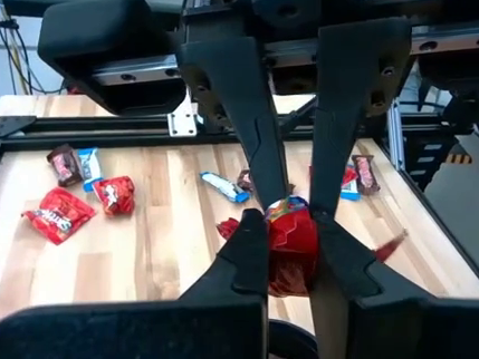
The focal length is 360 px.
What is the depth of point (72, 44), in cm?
12.7
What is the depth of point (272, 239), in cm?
8.9
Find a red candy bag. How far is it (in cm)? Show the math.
Position in the image: (64, 212)
Edge pixels: (39, 230), (76, 198)
Span in pixels = sqrt((76 - 39)^2 + (230 - 198)^2) = 49 px
Physical span ≈ 6.7 cm
Distance = focal length * physical span / span in pixels = 360 * 6.7 / 49 = 49.2 cm
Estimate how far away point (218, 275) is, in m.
0.067
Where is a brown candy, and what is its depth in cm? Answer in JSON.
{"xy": [61, 157], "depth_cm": 59.7}
